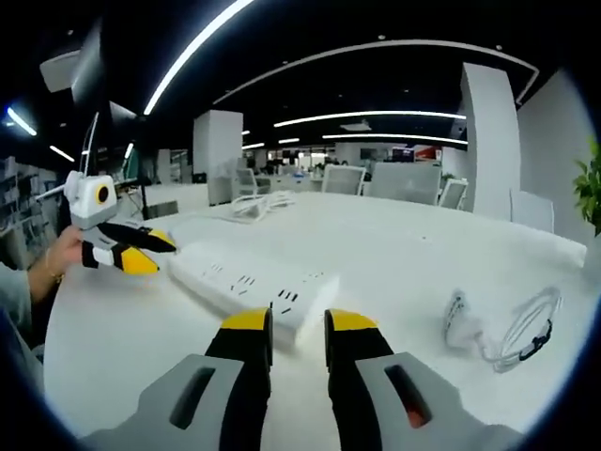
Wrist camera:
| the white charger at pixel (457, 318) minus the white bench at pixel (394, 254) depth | -19.9 cm |
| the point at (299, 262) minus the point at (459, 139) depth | -270.9 cm |
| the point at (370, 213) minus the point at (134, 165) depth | -49.6 cm |
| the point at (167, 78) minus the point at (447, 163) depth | -128.0 cm |
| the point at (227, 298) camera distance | 17.7 cm |
